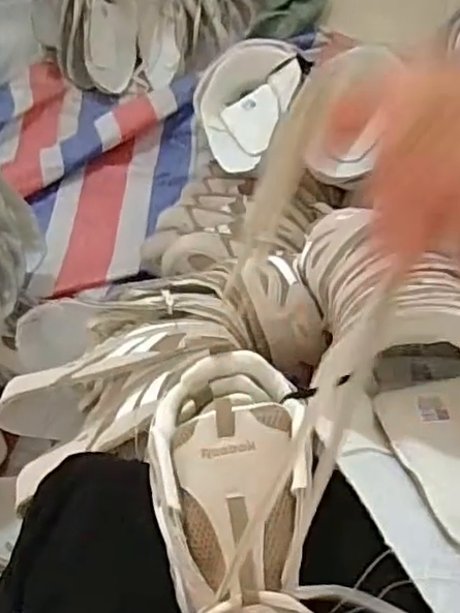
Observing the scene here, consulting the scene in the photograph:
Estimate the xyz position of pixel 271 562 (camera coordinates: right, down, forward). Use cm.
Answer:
(2.4, 15.4, 38.9)

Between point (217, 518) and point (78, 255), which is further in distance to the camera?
point (78, 255)

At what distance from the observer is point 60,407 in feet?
2.093

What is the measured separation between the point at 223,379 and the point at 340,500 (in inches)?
4.59

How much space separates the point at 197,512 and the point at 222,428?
0.054m

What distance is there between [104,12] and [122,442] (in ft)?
3.335

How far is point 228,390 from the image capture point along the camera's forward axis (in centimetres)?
46.7

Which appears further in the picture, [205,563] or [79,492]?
[79,492]

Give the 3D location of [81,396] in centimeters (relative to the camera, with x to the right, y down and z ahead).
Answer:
(-15.1, 9.2, 64.8)

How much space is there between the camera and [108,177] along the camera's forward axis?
116.5 cm

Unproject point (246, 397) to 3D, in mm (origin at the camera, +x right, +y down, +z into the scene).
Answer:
(11, 65, 466)

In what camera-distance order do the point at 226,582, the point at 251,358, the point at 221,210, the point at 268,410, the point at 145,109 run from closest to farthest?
the point at 226,582, the point at 268,410, the point at 251,358, the point at 221,210, the point at 145,109

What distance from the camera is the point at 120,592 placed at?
1.394ft

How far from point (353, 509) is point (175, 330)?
24.6 cm

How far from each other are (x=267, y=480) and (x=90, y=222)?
0.772 m

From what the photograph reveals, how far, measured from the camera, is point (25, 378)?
59.1 cm

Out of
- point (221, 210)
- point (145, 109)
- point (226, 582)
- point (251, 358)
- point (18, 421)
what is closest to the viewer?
point (226, 582)

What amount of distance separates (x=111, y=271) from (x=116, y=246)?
0.052m

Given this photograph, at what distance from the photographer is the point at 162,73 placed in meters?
1.334

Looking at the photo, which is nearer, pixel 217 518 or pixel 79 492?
pixel 217 518

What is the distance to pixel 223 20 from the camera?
4.327 feet

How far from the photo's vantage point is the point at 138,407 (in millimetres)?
577

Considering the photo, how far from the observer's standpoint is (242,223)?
950 mm
